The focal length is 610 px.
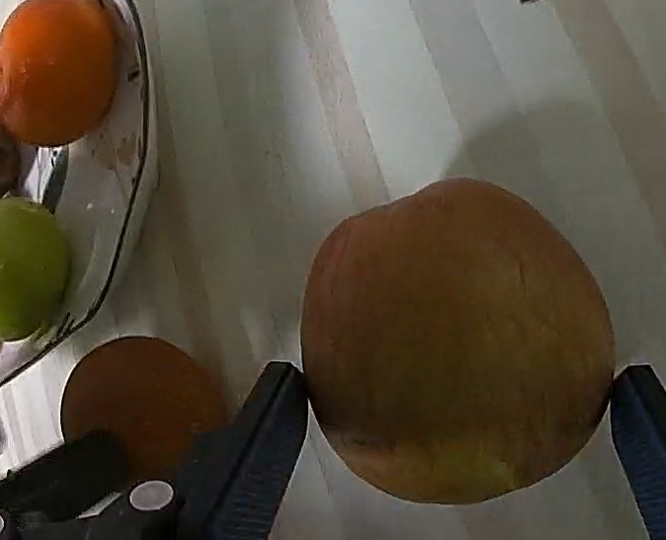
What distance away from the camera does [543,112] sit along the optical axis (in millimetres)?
151

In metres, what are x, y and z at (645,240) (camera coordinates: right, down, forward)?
(0.076, -0.006, 0.135)

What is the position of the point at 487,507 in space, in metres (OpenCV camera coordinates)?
(0.040, 0.067, 0.157)

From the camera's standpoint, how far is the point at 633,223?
5.40 inches

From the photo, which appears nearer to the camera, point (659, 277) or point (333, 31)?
point (659, 277)

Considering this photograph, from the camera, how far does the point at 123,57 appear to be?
0.23m

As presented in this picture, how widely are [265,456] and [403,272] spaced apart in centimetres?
4.1

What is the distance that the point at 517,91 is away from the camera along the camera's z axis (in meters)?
0.15

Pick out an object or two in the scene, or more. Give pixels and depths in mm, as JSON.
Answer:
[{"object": "large orange-yellow apple", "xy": [456, 338], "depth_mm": 105}]

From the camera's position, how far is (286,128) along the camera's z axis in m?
0.20

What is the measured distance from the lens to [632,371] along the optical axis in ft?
0.35

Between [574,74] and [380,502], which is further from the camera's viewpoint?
[380,502]

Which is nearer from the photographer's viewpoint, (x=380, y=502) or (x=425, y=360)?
(x=425, y=360)

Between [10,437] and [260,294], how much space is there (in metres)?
0.22

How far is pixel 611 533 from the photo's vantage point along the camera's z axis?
137mm

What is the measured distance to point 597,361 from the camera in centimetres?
10.6

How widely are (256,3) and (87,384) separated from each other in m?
0.14

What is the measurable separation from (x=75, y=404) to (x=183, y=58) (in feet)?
0.45
